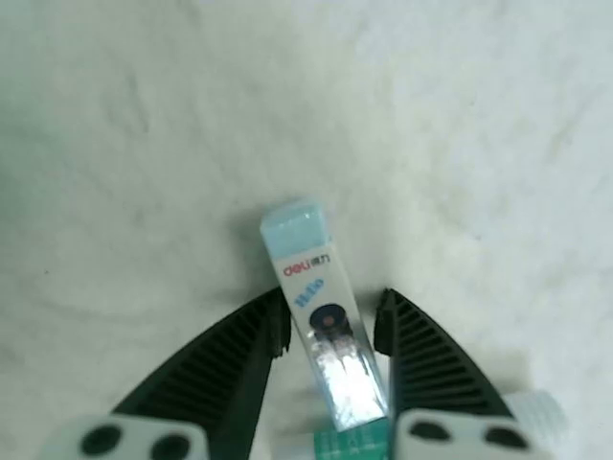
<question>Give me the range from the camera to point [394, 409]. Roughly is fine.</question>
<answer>8 cm.</answer>
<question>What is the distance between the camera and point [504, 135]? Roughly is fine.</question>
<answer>11 cm.</answer>
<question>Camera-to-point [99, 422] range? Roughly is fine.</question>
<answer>7 cm.</answer>
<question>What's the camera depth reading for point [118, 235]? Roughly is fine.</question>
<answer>12 cm.</answer>
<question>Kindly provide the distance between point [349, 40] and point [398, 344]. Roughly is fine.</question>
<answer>8 cm.</answer>
